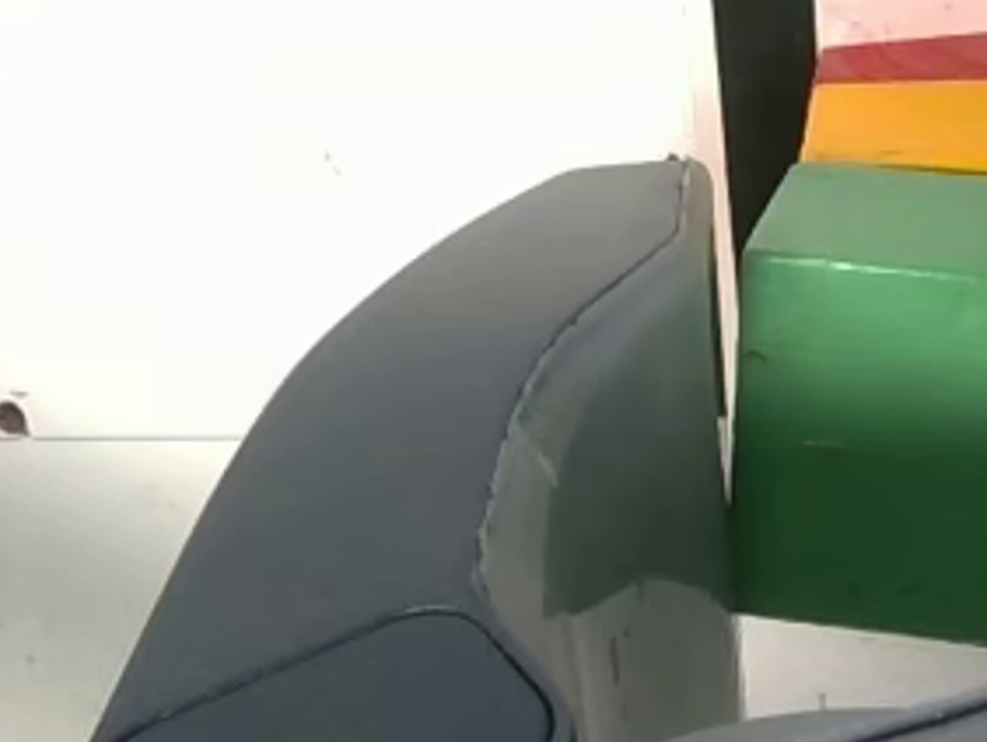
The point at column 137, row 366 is 0.000 m above the table.
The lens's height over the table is 0.243 m.
